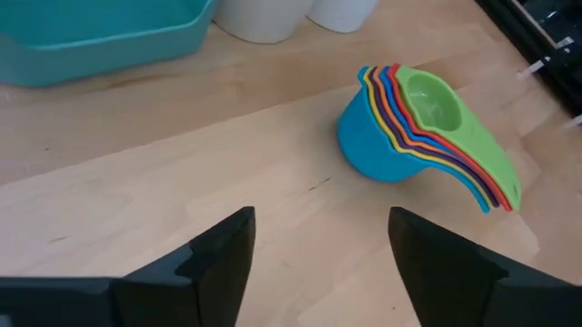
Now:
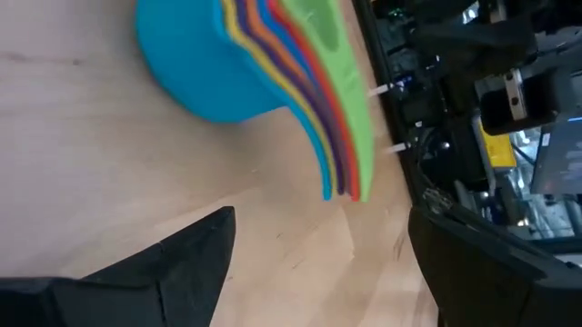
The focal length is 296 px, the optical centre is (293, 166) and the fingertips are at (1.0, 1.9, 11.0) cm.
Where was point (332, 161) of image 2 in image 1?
[482, 188]
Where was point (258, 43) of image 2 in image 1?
[413, 148]
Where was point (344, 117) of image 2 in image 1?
[475, 162]
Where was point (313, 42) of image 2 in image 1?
[442, 135]
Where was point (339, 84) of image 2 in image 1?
[466, 147]
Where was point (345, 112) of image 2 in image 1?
[474, 159]
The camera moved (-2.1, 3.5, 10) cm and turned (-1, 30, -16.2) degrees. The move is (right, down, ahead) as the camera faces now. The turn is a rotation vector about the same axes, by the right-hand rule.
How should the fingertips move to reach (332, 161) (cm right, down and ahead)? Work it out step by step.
Match in image 1: (482, 188)
Lens distortion: small
With the camera's turn undone = (482, 188) rotated by (1, -30, 16.2) degrees = (297, 204)
Shift in y = 204 - 161 = 43 px
Pixels from centre = 204 - 166 = 38 px
Depth = (focal length * move down - pixels from centre * move ahead) / shift = (296 * 3.5 - 38 * 10) / 43 = (1036 - 380) / 43 = 656 / 43 = 15.3 cm
Right of the camera = (x - centre x) * depth / focal length = (332 - 293) * 15.3 / 296 = 2.0 cm
Down from the camera = (y - centre y) * depth / focal length = (161 - 166) * 15.3 / 296 = -0.3 cm
From the fingertips = (right, down, depth) - fingertips = (2.0, -0.3, 15.3) - (1.0, 1.9, 11.0) = (1.0, -2.2, 4.3) cm
Would the fingertips close on that exact spot? no
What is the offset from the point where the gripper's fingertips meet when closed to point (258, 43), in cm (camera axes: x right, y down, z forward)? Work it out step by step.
Match in image 1: (413, 148)
Lens distortion: small
With the camera's turn undone = (413, 148) rotated by (1, -30, 16.2) degrees = (255, 155)
Shift in y = 155 - 43 = 112 px
Pixels from centre = 155 - 166 = -11 px
Depth = (focal length * move down - pixels from centre * move ahead) / shift = (296 * 3.5 - (-11) * 10) / 112 = (1036 - (-110)) / 112 = 1146 / 112 = 10.2 cm
Right of the camera = (x - centre x) * depth / focal length = (258 - 293) * 10.2 / 296 = -1.2 cm
Down from the camera = (y - centre y) * depth / focal length = (43 - 166) * 10.2 / 296 = -4.2 cm
From the fingertips = (right, down, depth) - fingertips = (-1.2, -4.2, 10.2) - (1.0, 1.9, 11.0) = (-2.2, -6.1, -0.8) cm
Would the fingertips close on that exact spot? no
